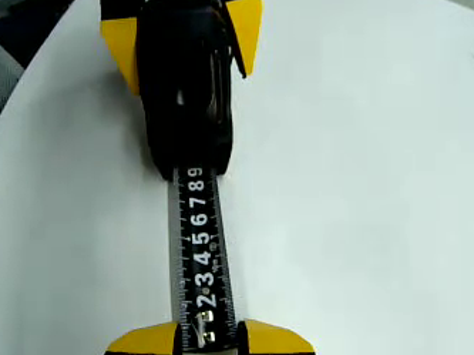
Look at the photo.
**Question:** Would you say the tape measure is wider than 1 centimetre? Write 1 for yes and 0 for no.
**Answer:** 1

